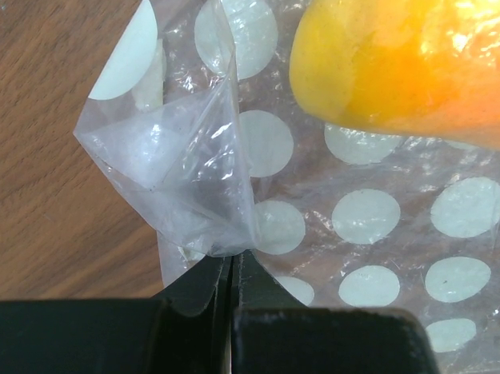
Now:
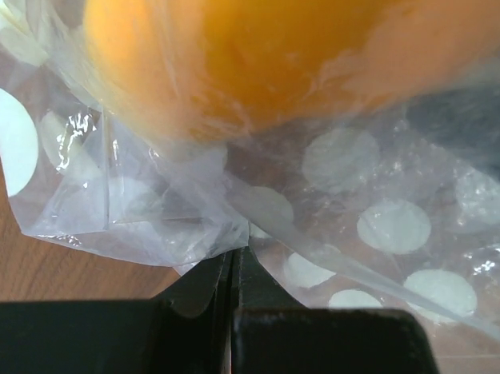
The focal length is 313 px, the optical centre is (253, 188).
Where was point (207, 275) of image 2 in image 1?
on the gripper
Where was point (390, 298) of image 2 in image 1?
hidden
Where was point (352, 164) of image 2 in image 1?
[341, 183]
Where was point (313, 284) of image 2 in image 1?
hidden
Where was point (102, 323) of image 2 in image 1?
on the gripper
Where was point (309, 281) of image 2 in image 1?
hidden
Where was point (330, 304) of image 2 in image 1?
hidden
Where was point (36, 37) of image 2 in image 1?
out of view
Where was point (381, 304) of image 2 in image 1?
hidden
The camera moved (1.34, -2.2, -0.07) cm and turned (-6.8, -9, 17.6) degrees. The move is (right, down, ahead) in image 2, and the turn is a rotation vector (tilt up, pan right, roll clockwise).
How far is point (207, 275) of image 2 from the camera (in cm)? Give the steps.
Same point in image 1: it moves with the camera, so can't triangulate
Estimated depth ≈ 9.5 cm
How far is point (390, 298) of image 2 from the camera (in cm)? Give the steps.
Same point in image 1: hidden, so can't triangulate
Estimated depth ≈ 16.1 cm
